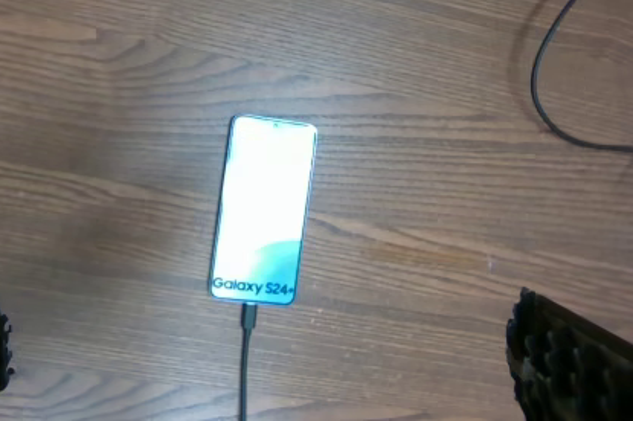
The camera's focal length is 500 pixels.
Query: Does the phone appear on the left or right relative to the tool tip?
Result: right
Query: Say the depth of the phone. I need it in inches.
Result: 16.8 in
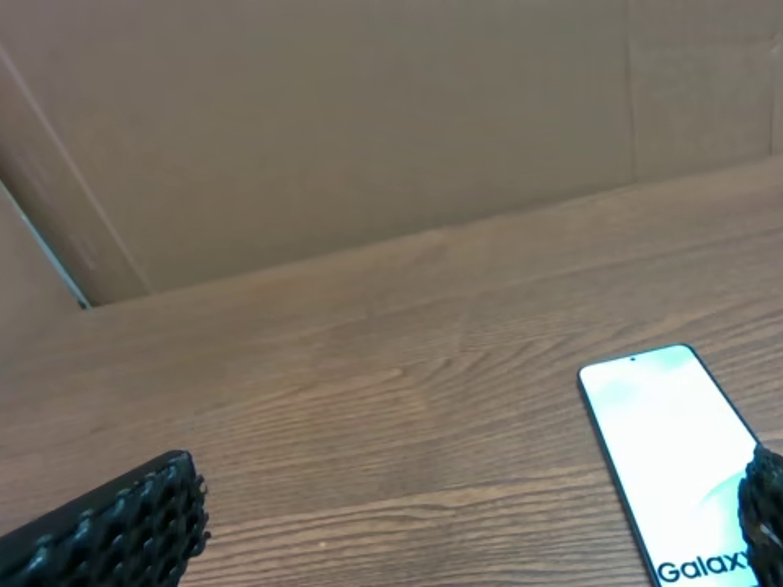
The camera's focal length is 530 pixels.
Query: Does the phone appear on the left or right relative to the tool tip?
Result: right
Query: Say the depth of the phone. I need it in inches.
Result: 11.1 in
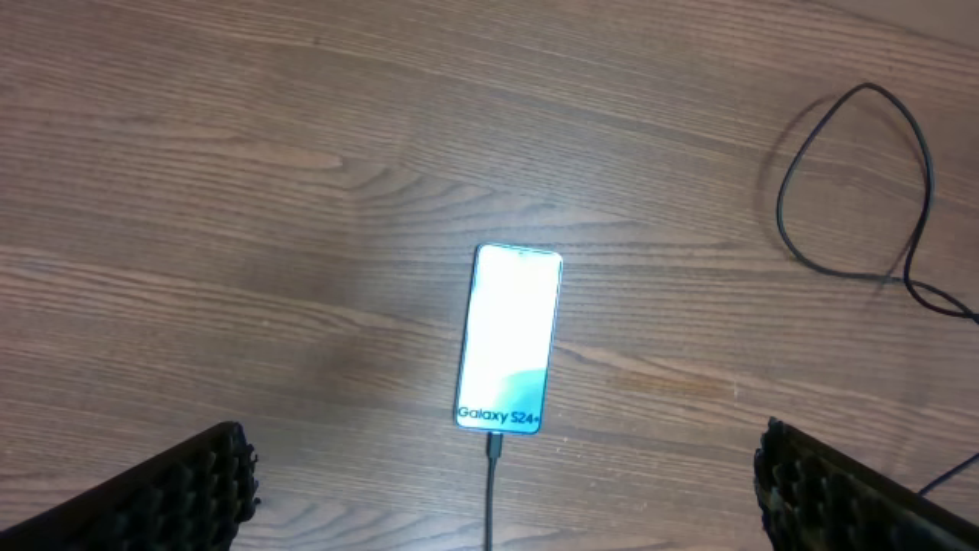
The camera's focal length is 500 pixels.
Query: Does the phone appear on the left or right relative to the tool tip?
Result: right
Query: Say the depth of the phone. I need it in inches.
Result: 16.8 in
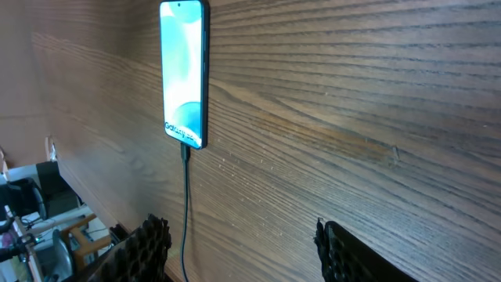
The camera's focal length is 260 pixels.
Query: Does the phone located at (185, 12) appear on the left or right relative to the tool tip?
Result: left
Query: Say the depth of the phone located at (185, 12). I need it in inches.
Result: 10.1 in
